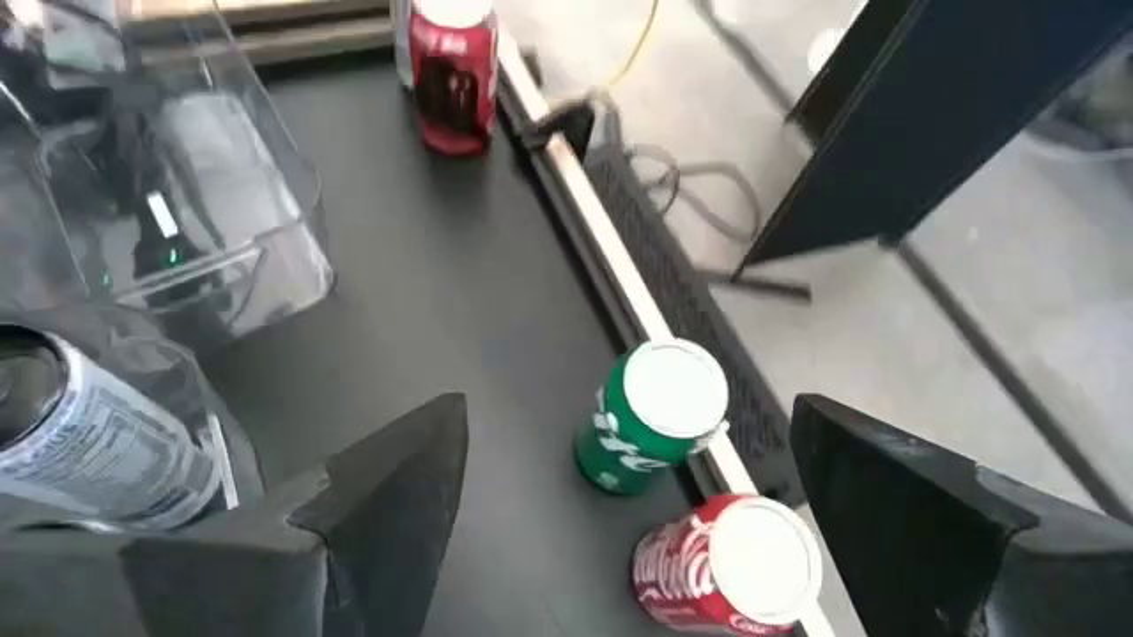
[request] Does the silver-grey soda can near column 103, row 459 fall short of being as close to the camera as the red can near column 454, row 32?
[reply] No
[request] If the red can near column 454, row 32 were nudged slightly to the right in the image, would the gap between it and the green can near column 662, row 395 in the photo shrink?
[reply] Yes
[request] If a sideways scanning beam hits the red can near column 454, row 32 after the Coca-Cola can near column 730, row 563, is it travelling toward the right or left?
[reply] Left
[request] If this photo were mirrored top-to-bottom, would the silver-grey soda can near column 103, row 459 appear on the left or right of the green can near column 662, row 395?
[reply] Left
